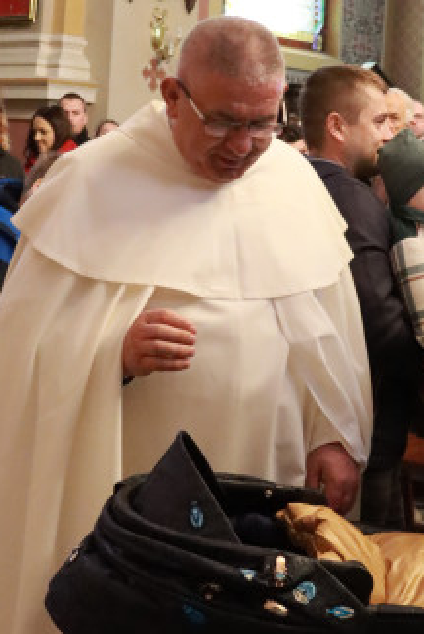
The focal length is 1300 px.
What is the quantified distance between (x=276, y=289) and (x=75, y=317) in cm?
40

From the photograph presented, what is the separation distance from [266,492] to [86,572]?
1.49 feet

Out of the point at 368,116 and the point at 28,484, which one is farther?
the point at 368,116

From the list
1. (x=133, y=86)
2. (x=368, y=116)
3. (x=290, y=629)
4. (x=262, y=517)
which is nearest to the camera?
(x=290, y=629)

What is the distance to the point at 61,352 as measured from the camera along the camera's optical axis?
7.75ft

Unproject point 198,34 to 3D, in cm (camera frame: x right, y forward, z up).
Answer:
(-3, 238, 52)

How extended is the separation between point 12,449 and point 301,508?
0.63 m

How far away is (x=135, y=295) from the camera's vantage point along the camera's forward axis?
2435 mm

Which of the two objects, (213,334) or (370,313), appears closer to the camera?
(213,334)

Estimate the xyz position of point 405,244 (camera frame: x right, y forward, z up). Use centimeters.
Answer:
(53, 352, 20)

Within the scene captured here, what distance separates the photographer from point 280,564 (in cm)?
170

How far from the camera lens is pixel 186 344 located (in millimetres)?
2297

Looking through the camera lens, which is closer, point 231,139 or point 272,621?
point 272,621

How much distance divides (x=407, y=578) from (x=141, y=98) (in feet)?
28.4

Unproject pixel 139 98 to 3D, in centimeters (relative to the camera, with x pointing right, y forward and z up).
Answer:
(-57, 1018, 172)

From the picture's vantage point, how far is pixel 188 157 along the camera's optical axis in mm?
2518

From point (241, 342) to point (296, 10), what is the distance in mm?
11647

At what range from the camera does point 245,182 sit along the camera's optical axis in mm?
2620

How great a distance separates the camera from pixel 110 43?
9.92 metres

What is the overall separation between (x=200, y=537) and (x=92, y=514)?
66 centimetres

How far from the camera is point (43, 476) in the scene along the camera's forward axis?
234 cm

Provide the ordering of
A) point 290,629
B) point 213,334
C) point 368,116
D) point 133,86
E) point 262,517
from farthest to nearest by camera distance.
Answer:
point 133,86
point 368,116
point 213,334
point 262,517
point 290,629

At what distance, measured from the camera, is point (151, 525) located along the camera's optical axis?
1.75 m
